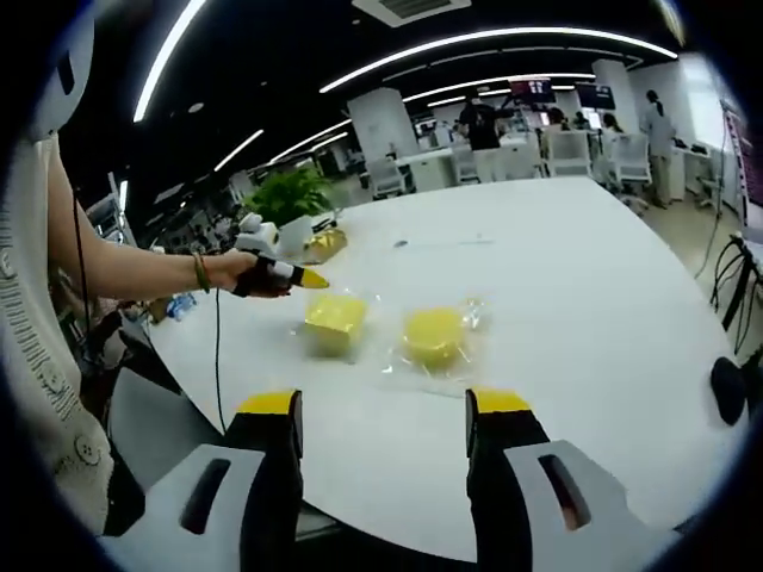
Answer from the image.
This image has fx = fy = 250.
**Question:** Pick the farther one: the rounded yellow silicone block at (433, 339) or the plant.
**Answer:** the plant

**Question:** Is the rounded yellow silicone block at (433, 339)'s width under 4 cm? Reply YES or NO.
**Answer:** NO

